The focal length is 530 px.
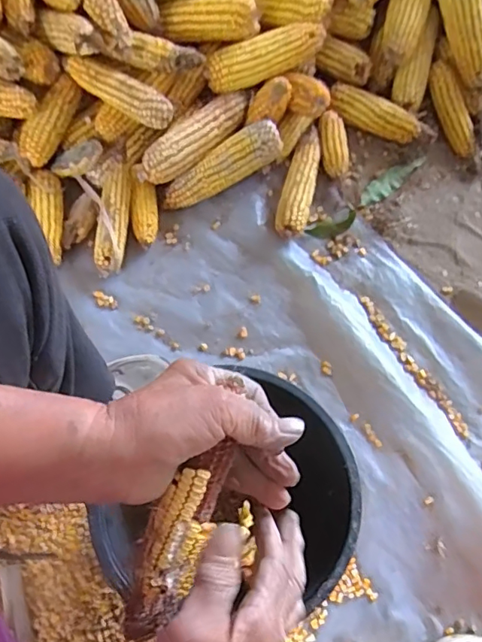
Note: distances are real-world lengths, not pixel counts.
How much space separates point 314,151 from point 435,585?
0.552 meters

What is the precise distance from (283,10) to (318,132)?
0.438ft

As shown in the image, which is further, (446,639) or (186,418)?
(446,639)

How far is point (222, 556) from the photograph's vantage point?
0.854 feet

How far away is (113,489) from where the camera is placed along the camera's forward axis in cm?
26.4

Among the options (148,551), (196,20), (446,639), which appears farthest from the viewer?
(196,20)

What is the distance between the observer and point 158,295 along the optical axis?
2.302ft

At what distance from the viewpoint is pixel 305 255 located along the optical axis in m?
0.715

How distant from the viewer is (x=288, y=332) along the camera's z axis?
68.8cm

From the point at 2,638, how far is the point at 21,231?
0.244 m

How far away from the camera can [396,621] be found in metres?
0.578

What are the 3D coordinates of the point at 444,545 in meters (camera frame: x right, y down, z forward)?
(0.238, 0.264, 0.595)

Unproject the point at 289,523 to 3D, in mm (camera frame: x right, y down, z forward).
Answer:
(31, 132, 330)

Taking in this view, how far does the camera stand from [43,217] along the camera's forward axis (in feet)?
2.257

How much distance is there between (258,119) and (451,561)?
57.5 centimetres

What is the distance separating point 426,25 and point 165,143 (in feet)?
1.117

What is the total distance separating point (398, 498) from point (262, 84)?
51.5 cm

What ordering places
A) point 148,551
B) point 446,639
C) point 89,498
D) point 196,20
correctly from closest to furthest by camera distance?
1. point 89,498
2. point 148,551
3. point 446,639
4. point 196,20

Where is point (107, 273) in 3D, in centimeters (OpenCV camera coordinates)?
(-17.0, -5.5, 69.1)

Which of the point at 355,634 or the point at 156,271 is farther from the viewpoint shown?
the point at 156,271

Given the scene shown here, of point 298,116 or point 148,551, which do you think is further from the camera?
point 298,116

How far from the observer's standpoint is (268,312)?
2.284 ft

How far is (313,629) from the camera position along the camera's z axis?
577mm
